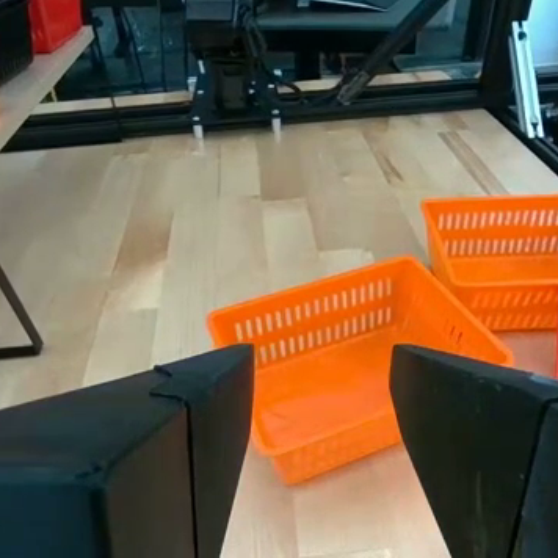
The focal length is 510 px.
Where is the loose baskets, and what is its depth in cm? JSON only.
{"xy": [351, 362], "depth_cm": 37.4}
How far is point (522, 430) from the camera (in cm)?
6.3
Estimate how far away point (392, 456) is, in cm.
31.0
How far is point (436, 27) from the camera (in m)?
0.833
